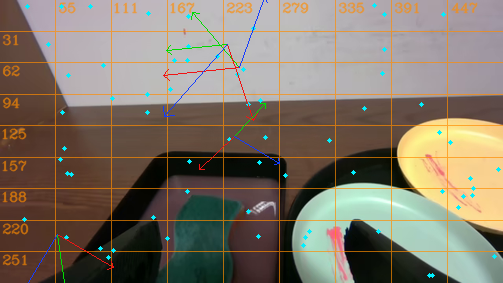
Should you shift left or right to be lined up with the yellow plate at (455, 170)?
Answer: right
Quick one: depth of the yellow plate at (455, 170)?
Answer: 32.9 cm
